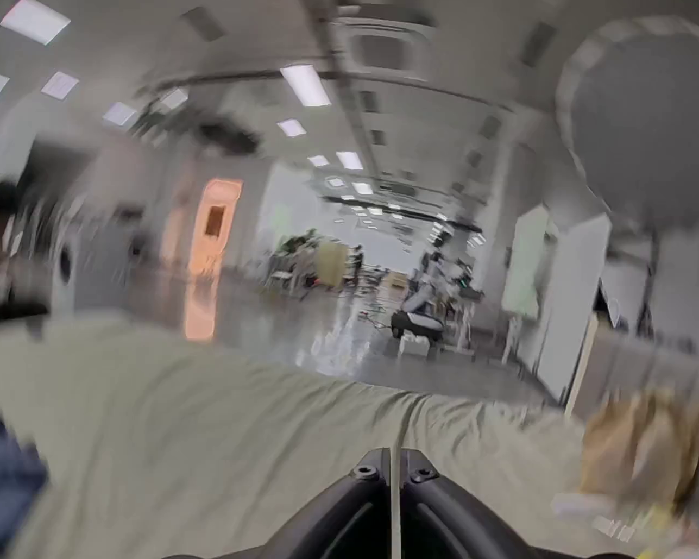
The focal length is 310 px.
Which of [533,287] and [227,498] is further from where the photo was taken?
[533,287]

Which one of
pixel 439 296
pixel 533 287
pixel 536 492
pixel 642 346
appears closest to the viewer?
pixel 536 492

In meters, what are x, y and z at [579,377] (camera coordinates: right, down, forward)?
(0.792, 0.325, 0.826)

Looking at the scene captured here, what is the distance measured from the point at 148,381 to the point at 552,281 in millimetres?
3565

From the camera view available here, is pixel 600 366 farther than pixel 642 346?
Yes

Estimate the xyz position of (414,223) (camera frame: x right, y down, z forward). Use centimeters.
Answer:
(132.4, -119.0, 632.3)

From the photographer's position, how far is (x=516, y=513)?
1.281ft

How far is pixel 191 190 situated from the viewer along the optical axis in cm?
609.5

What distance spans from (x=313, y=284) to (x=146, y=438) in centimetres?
574.4

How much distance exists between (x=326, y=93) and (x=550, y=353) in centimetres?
460.2

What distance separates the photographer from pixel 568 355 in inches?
83.26

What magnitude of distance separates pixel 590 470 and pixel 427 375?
9.398 feet

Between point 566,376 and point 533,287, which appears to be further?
point 533,287

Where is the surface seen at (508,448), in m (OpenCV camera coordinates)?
(0.410, 0.443, 0.651)

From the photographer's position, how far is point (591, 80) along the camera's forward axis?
2.247 ft

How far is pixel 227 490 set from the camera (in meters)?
0.41

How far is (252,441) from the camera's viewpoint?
585 millimetres

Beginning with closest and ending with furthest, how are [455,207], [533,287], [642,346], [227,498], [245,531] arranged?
[245,531], [227,498], [642,346], [533,287], [455,207]

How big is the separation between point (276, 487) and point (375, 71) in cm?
388.4

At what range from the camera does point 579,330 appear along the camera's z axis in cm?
203.2

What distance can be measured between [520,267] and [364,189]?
12.620 feet

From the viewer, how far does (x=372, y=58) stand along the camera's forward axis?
9.424 ft

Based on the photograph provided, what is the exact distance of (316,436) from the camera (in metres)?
0.66
